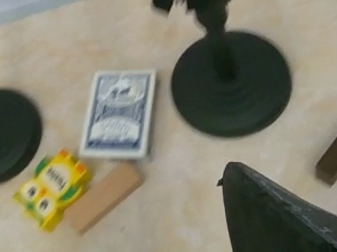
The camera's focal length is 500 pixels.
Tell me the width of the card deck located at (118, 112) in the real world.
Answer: around 65 mm
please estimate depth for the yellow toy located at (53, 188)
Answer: around 458 mm
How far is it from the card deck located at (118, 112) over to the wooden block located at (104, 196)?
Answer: around 81 mm
